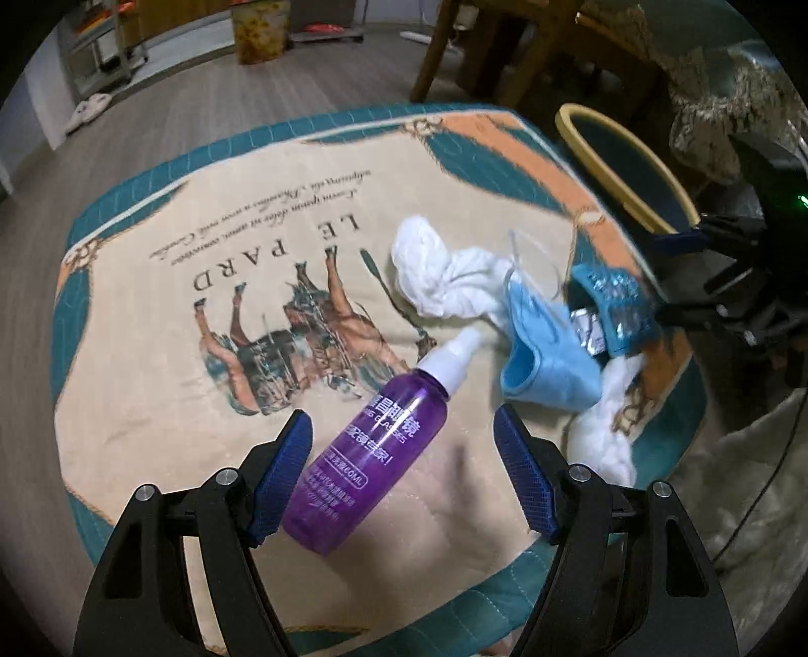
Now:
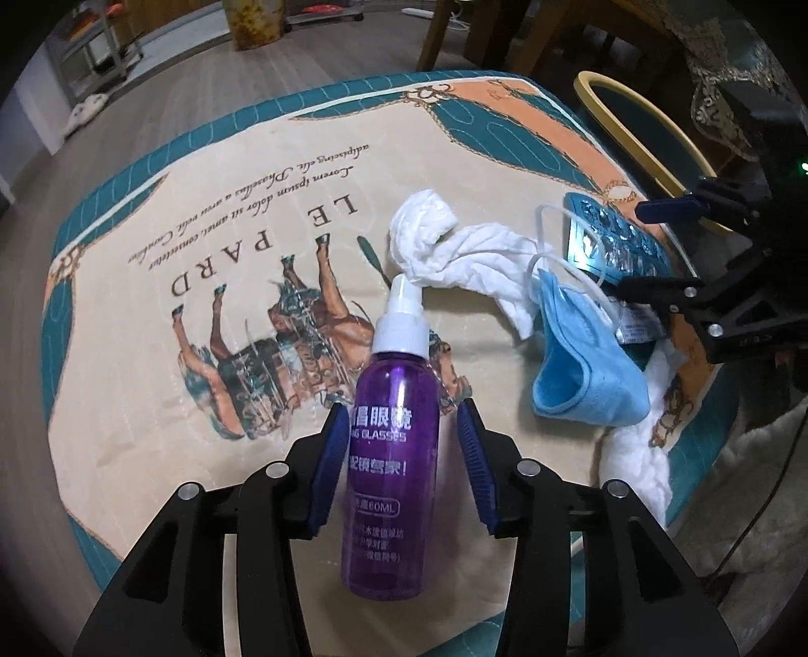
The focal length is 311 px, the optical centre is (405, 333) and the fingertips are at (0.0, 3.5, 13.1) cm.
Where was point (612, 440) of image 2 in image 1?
[576, 424]
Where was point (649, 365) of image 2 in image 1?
[610, 364]
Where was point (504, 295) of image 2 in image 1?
[490, 311]
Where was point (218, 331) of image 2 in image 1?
[238, 322]
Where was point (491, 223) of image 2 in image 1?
[474, 247]
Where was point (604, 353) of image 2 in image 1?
[560, 347]
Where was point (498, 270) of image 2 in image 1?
[481, 288]
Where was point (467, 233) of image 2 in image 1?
[456, 259]
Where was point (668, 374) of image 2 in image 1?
[630, 373]
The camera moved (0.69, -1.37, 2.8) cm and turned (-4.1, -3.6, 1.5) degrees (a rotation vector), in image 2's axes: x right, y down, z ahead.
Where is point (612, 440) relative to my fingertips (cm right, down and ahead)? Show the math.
Same point in image 1: (576, 424)
Lens distortion: too large to triangulate
Estimated depth ≈ 11.8 cm
Right of the camera ≈ 9.9 cm
Down from the camera ≈ 5.1 cm
Offset = (right, down, depth) - fingertips = (9.9, 5.1, 11.8) - (0.0, 3.5, 13.1) = (9.9, 1.6, -1.3) cm
Would closing now pinch that exact spot? no
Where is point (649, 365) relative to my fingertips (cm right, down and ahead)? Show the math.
Same point in image 1: (610, 364)
Lens distortion: too large to triangulate
Estimated depth ≈ 12.8 cm
Right of the camera ≈ 13.0 cm
Down from the camera ≈ 1.7 cm
Offset = (right, down, depth) - fingertips = (13.0, 1.7, 12.8) - (0.0, 3.5, 13.1) = (13.0, -1.8, -0.3) cm
Would closing now pinch that exact spot? no
